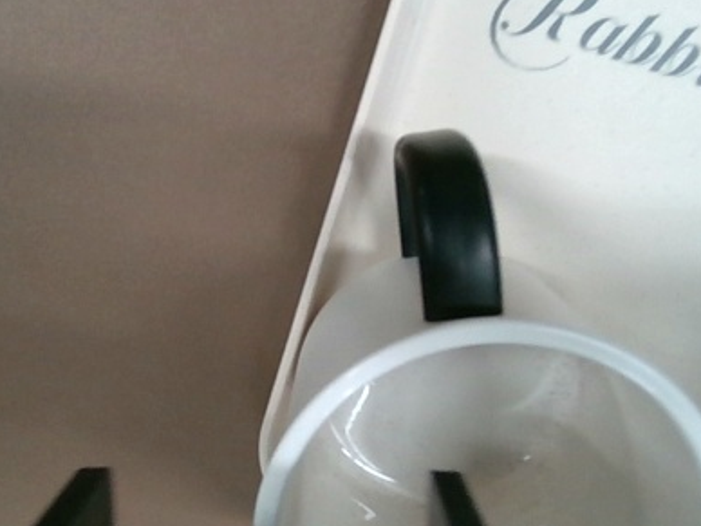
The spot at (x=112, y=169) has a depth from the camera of 20.8 cm.
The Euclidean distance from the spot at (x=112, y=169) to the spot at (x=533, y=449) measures 15.8 cm.
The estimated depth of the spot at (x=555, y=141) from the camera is 20.6 cm.
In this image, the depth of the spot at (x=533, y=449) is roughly 22.5 cm.
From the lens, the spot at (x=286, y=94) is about 20.4 cm away.
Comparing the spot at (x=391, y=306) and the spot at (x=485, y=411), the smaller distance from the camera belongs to the spot at (x=391, y=306).
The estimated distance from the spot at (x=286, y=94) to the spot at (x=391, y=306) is 7.8 cm.
